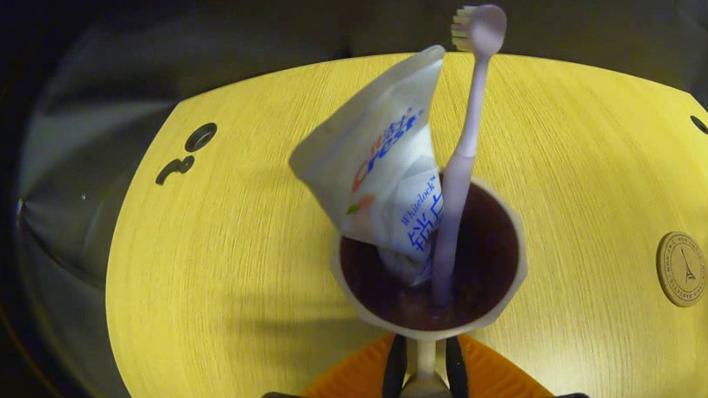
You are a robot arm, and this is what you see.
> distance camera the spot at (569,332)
13.0 centimeters
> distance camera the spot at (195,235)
24.1 centimeters
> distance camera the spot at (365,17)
26.5 centimeters
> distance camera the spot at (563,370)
11.6 centimeters
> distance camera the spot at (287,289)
19.5 centimeters
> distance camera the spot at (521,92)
25.8 centimeters
